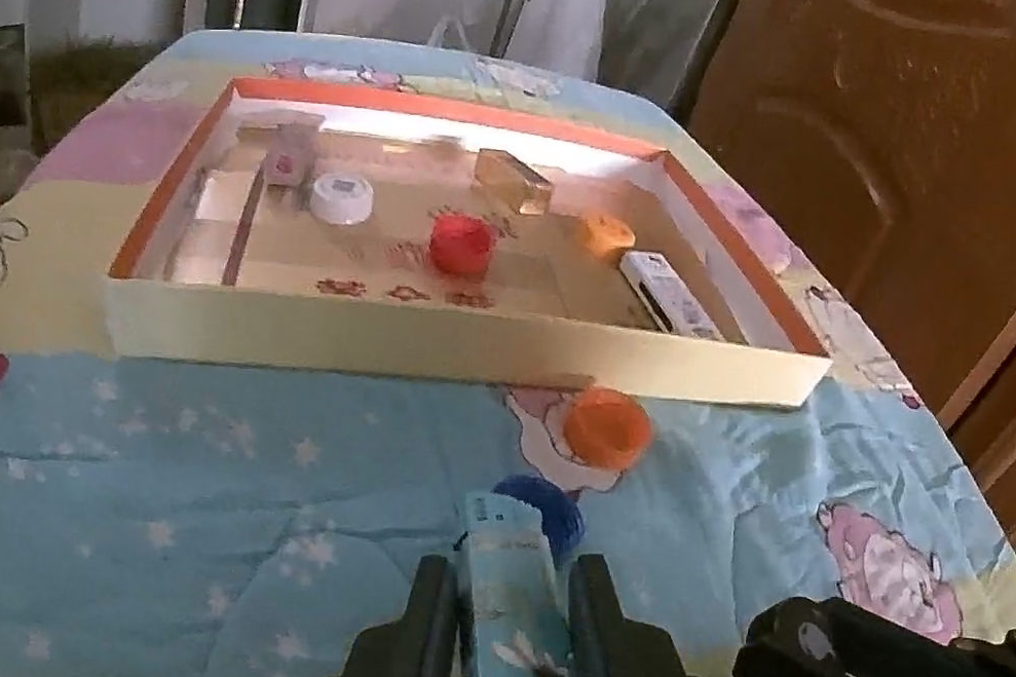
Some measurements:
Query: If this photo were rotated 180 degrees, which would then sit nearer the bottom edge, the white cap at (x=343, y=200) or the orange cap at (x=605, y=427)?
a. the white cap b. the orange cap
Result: a
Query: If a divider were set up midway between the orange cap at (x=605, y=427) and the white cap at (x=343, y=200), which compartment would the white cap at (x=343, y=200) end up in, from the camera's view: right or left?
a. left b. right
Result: a
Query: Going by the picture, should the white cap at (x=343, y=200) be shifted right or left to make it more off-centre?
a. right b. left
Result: b
